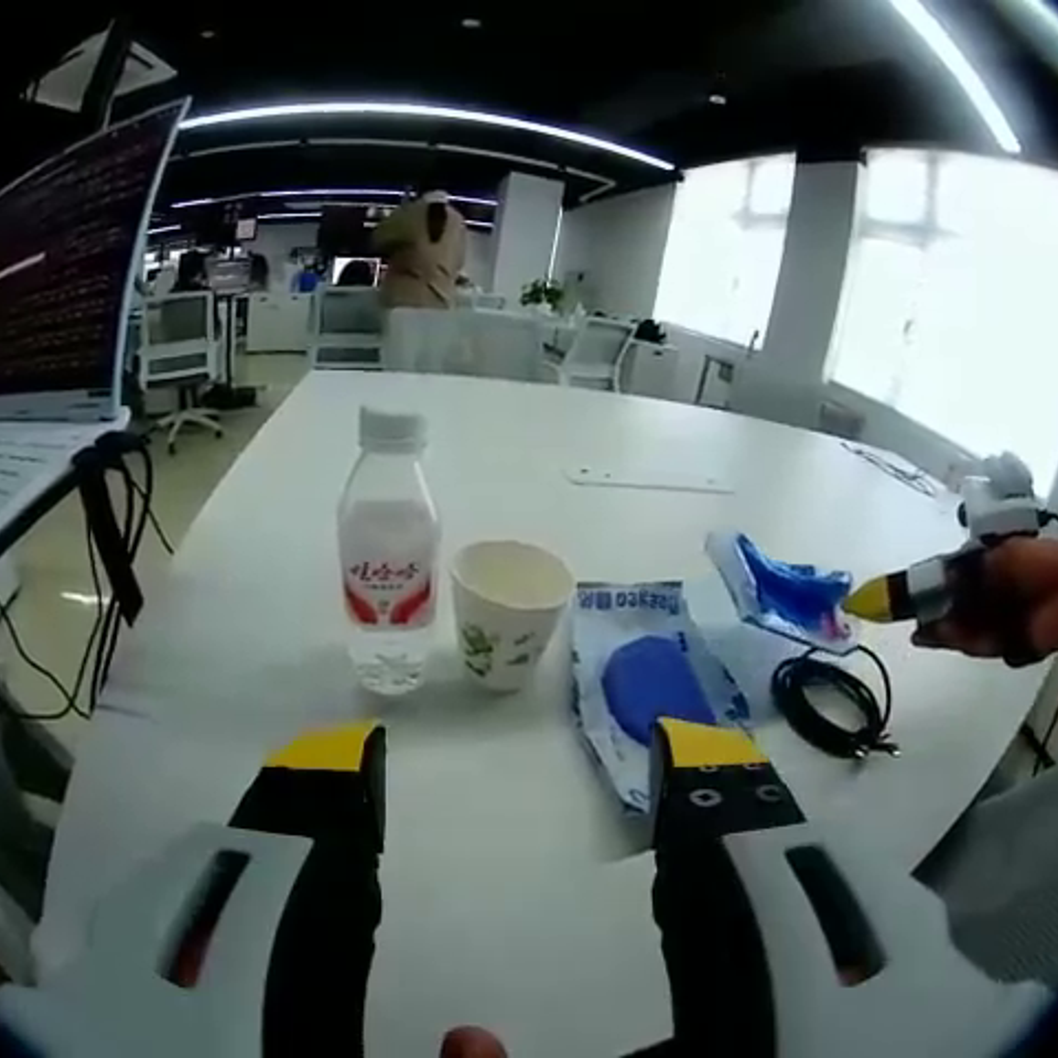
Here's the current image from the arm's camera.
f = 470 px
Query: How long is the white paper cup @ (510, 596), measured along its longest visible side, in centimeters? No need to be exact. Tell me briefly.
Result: About 9 centimetres, I think.
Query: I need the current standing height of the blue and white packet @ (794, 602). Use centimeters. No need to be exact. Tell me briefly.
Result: I'd say 10 centimetres.
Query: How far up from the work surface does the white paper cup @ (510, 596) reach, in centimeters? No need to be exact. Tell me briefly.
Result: It stands 8 centimetres high.
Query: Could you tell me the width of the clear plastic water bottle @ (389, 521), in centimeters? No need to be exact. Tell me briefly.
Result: Best guess: 5 centimetres.
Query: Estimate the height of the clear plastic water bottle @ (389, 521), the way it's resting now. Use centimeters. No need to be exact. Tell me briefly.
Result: Its top is 17 centimetres up.
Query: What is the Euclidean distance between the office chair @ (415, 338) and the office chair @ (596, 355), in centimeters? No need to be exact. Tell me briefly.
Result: Best guess: 176 centimetres.
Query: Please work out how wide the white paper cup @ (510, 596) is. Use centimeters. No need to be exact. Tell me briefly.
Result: I'd estimate 6 centimetres.
